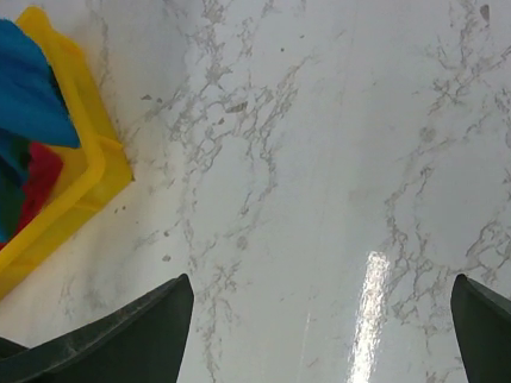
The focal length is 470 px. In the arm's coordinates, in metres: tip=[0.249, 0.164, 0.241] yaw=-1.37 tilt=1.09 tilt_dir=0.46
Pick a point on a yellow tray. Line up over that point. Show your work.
Yellow tray: at (95, 173)
Going straight down, the gripper lands at: (453, 297)
Gap right in the picture: about -0.320 m
Gap up in the picture: about 0.120 m
Picture right, in the arm's axes = (cos(yaw), sin(yaw)) = (cos(-1.37), sin(-1.37)) = (0.199, -0.980)
Picture up, in the arm's axes = (-sin(yaw), cos(yaw)) = (0.980, 0.199)
Move = gap right * picture right + gap up * picture up = -0.320 * (0.199, -0.980) + 0.120 * (0.980, 0.199) = (0.054, 0.337) m
Target = tip + move = (0.249, 0.164) + (0.054, 0.337) = (0.303, 0.501) m
Length of the move = sqrt(0.054^2 + 0.337^2) = 0.341 m
Lined up already (within 0.02 m)? 0.341 >= 0.02, so no
